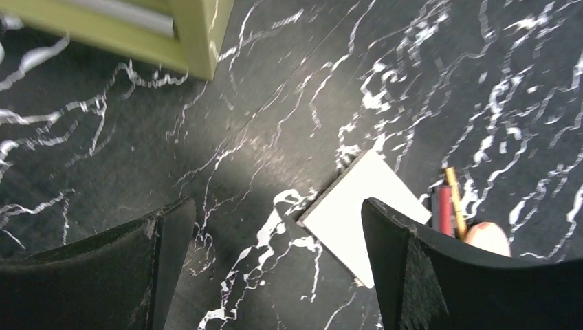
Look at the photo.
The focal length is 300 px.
(1) Along the image's horizontal axis, which side of the jaws does the disc near (489, 238) fall on?
Solution: Right.
(2) which way would the dark-red stick near (445, 210) have to go, left or right, to be in the middle of the frame horizontally?
Solution: Left.
(3) Which horizontal direction does the whitish square packet near (348, 214) take toward the disc near (489, 238) in this image, right or left?
Solution: Right.
(4) Would the gripper's fingertips be past the dark-red stick near (445, 210) after a 0.1 metres push forward?
Solution: Yes.
